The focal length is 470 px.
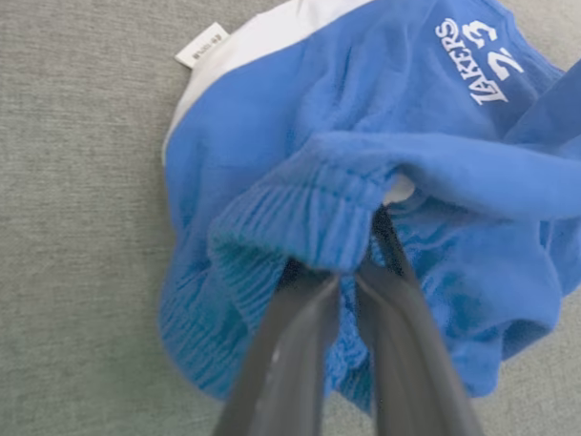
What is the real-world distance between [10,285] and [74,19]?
0.091 metres

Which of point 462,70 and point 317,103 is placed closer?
point 317,103

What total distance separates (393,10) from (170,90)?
0.122m

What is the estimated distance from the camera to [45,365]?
0.137 meters

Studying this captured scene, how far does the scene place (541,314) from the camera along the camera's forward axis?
160 millimetres

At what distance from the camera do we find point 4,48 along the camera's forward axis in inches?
5.84

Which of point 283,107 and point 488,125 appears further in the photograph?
point 488,125

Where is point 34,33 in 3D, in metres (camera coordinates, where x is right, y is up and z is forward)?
(-0.084, 0.061, 0.153)

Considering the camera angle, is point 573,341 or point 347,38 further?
point 573,341

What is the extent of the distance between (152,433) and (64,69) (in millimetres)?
118

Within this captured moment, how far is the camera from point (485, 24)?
0.264m

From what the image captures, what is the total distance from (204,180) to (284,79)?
2.32 inches

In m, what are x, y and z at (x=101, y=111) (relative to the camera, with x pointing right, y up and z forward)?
(-0.063, 0.036, 0.158)

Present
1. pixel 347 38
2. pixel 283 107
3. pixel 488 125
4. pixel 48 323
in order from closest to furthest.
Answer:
pixel 48 323, pixel 283 107, pixel 347 38, pixel 488 125

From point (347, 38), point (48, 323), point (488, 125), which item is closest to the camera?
point (48, 323)

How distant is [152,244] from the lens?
0.512 feet

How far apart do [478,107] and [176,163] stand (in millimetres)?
161

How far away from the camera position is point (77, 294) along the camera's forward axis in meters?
0.144

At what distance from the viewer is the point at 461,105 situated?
0.740 feet

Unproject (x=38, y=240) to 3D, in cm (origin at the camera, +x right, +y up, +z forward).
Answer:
(-7.3, -0.6, 14.2)

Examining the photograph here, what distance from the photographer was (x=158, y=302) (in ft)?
0.505

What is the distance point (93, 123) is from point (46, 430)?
9.1cm

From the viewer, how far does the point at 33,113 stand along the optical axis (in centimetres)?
14.8
